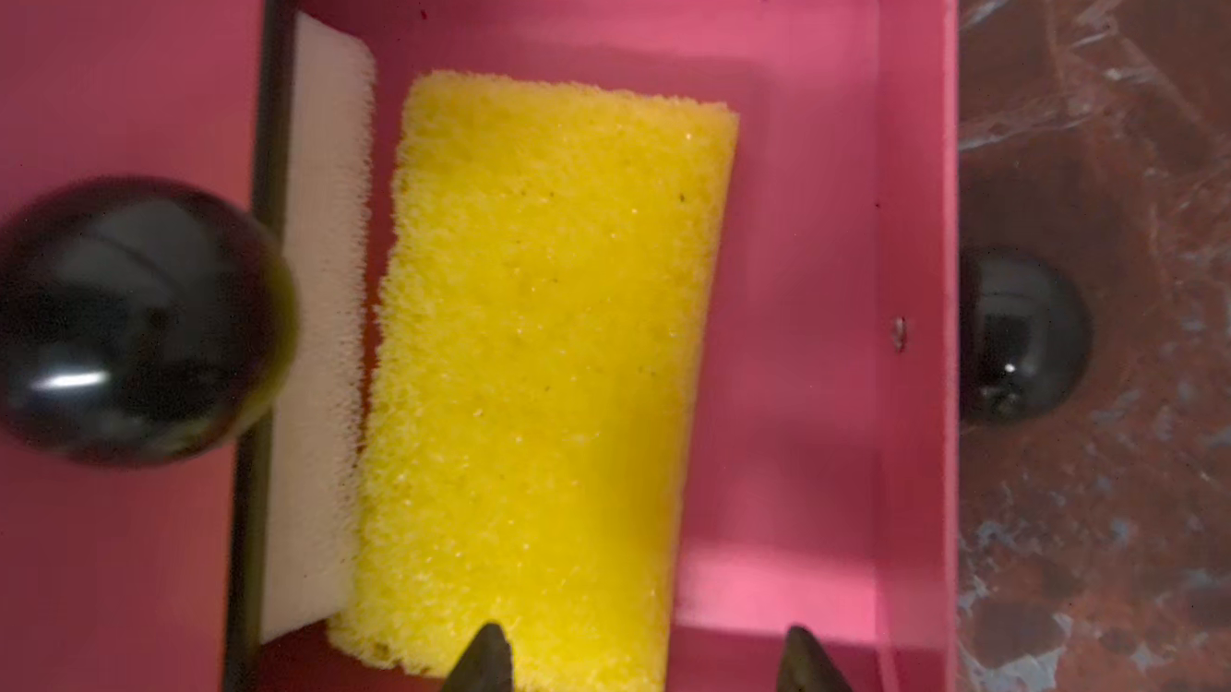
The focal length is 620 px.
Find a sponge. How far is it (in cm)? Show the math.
Location: (549, 392)
Endpoints: (372, 375), (690, 418)
Apparent span = √((690 - 372)² + (418 - 375)²) = 321 px
True span ≈ 6.6 cm
Depth = focal length × true span / apparent span = 620 × 6.6 / 321 = 12.7 cm
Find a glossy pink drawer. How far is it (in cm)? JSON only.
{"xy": [826, 125], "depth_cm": 13.7}
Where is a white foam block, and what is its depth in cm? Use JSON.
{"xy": [323, 314], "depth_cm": 11.9}
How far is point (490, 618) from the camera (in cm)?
12.5
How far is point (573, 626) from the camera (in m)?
0.124
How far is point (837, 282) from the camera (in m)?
0.137
